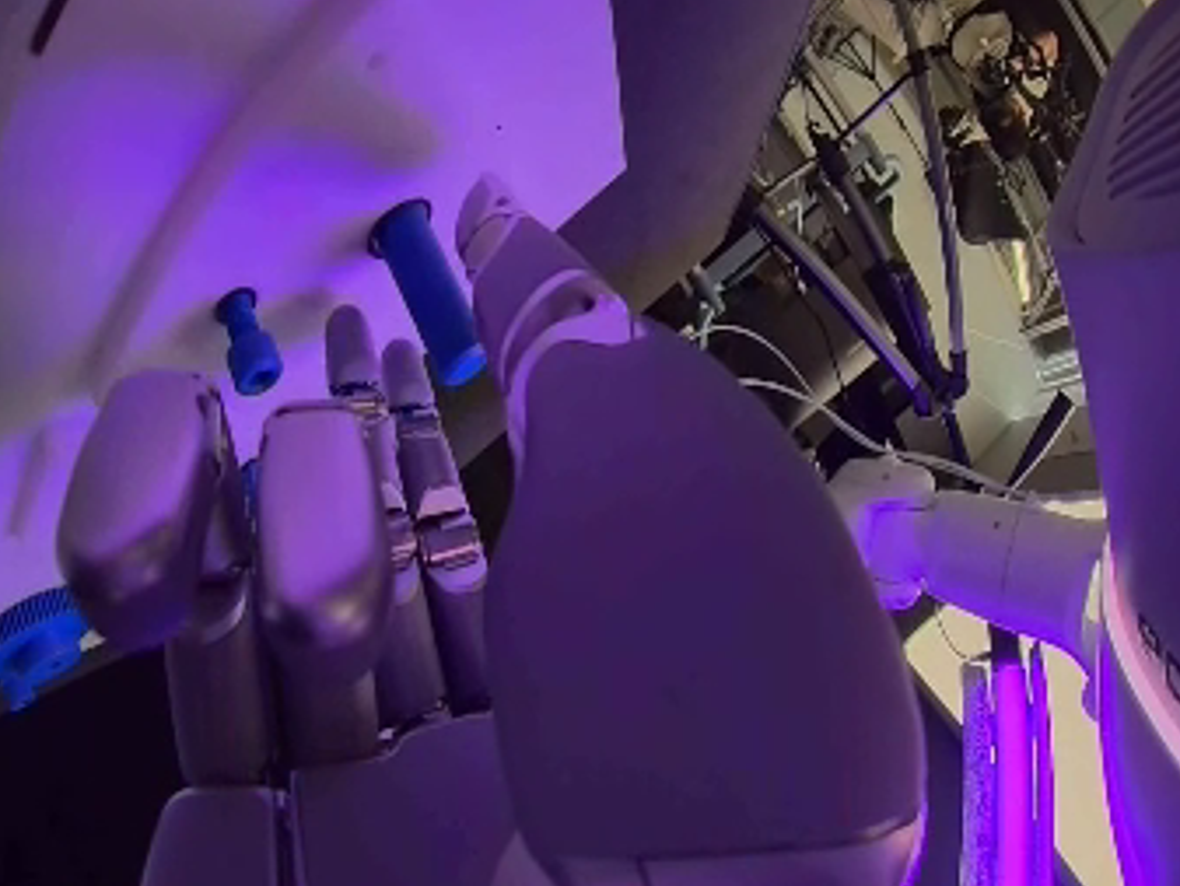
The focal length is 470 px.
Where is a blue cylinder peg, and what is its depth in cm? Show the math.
Location: (404, 239)
Edges: (393, 211), (464, 382)
Size in pixels = √((464 − 393)² + (382 − 211)²) = 185 px
True size ≈ 4.6 cm
Distance from the camera = focal length × true size / size in pixels = 470 × 4.6 / 185 = 11.7 cm
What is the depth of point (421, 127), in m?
0.11
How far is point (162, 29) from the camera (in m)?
0.05
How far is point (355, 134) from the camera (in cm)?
9.9
